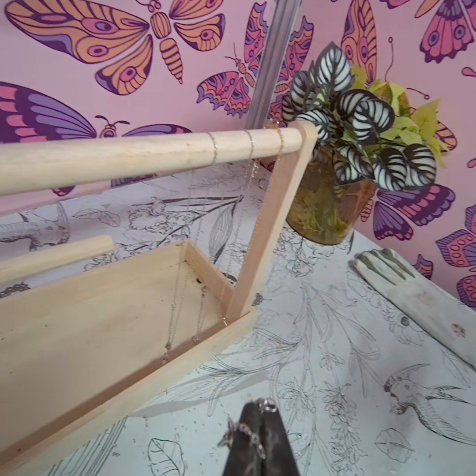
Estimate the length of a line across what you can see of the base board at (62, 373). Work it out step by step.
Physical size ~ 15.7 cm
Endpoints: (34, 288), (85, 441)
Apparent size = sqrt((85 - 34)**2 + (441 - 288)**2) = 161 px
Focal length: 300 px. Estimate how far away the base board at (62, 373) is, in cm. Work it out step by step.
Depth = focal length * physical size / apparent size = 300 * 15.7 / 161 = 29.3 cm
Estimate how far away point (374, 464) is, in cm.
31.8
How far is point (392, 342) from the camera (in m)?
0.458
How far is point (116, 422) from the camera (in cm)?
27.6
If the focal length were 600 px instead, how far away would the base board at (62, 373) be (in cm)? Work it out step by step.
Depth = focal length * physical size / apparent size = 600 * 15.7 / 161 = 58.5 cm
